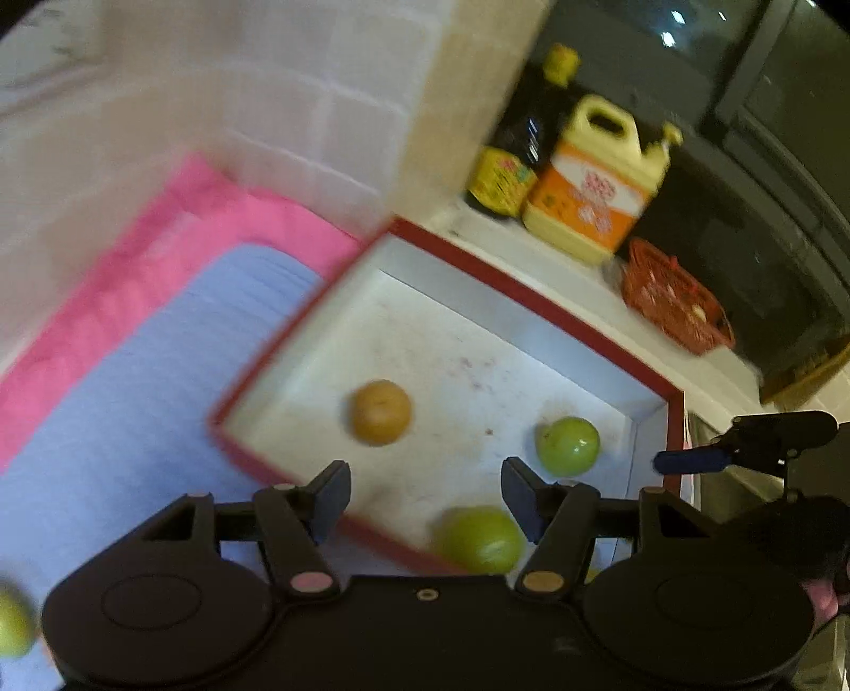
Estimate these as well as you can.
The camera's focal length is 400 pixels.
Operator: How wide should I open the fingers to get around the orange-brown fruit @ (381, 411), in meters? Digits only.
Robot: 0.044
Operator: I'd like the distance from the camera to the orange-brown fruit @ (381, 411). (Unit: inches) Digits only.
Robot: 9.9
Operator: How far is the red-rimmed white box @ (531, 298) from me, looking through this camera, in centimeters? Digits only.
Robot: 31.4
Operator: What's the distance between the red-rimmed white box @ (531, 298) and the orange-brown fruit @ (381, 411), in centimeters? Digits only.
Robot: 15.6
